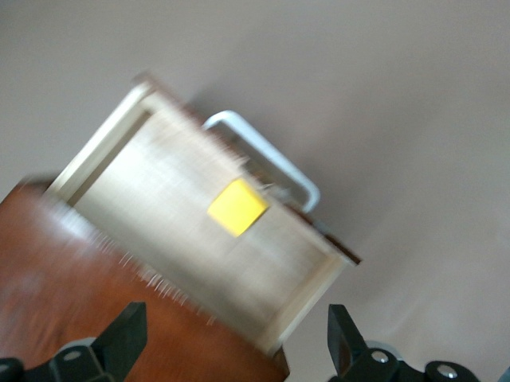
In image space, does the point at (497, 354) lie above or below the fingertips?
Below.
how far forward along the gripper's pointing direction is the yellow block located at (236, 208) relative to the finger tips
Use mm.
About 215 mm.
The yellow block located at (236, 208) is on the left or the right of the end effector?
Left.
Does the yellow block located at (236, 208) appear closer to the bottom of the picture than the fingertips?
No.
